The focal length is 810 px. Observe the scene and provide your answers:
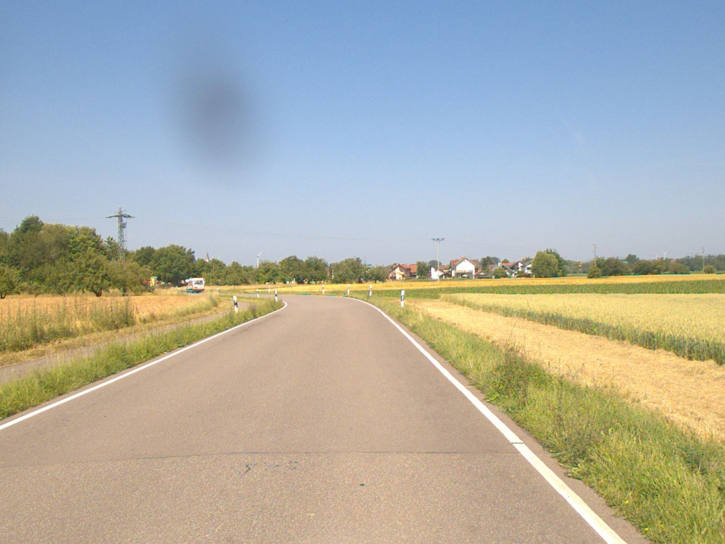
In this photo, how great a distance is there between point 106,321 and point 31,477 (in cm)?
2493

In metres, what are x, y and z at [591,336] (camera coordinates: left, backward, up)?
(-7.70, -27.26, -2.09)

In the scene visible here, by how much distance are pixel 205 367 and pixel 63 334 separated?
1274 centimetres

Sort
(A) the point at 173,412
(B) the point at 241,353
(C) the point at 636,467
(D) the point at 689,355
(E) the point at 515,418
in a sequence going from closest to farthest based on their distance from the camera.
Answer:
(C) the point at 636,467
(E) the point at 515,418
(A) the point at 173,412
(B) the point at 241,353
(D) the point at 689,355

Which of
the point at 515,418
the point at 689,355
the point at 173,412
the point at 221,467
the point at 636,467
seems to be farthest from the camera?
the point at 689,355

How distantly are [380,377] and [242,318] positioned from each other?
2059 centimetres

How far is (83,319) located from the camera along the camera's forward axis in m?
28.5

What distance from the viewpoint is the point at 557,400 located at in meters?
8.95

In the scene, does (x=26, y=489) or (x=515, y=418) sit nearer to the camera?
(x=26, y=489)

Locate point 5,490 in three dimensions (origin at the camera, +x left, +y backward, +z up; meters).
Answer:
(2.75, -6.23, -1.60)

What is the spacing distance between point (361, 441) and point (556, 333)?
22531mm

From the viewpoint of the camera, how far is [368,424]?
8.50 meters

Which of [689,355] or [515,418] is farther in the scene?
[689,355]

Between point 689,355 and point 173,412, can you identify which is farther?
point 689,355

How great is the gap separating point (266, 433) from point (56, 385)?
5.49 metres

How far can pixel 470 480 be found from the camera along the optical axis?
20.7ft

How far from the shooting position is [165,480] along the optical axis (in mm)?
6306

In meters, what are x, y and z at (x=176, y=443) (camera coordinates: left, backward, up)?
(1.77, -7.70, -1.56)

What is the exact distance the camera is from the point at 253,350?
18205 millimetres

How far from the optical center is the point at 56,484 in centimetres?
634

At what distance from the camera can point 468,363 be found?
13248 millimetres

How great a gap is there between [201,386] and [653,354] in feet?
43.4

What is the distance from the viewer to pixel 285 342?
20.2 meters
